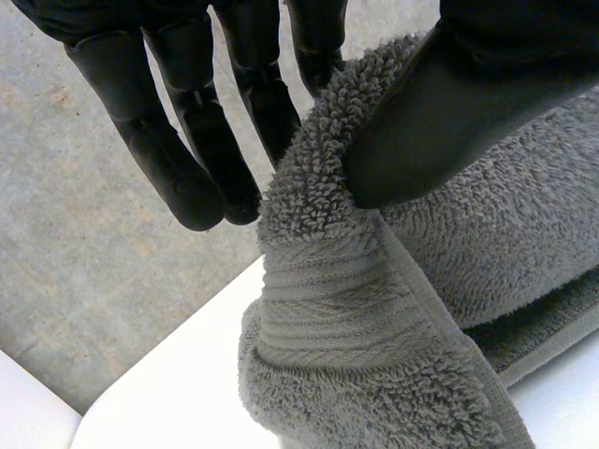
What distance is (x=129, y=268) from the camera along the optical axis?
24.52 inches

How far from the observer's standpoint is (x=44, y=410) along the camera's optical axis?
544 mm

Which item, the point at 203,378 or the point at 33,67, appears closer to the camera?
the point at 203,378

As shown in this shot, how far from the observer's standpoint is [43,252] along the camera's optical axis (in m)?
0.58

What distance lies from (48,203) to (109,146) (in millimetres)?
129

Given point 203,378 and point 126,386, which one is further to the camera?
point 126,386

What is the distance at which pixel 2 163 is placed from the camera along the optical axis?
21.59 inches

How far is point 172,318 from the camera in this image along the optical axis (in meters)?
0.65

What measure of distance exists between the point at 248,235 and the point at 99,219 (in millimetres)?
250

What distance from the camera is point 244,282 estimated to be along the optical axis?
2.086ft

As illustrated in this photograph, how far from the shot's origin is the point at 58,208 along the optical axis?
57.8 centimetres

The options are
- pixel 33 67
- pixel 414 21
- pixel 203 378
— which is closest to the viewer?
pixel 203 378

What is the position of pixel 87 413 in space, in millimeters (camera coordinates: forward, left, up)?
(585, 342, -300)

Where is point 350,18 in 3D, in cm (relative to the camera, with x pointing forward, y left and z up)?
(71.2, -9.8, 40.9)

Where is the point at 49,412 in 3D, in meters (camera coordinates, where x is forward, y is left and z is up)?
(0.548, 0.378, -0.278)

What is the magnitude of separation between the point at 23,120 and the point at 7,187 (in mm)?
106

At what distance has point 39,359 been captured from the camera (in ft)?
1.93

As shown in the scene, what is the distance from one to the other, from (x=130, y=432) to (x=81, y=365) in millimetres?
226

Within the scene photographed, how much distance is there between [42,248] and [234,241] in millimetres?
304

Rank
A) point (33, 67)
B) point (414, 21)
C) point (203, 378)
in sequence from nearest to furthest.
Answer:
point (203, 378) → point (33, 67) → point (414, 21)

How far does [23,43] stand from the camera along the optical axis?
54.5cm

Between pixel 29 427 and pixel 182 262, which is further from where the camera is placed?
pixel 182 262

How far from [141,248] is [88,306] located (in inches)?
5.00
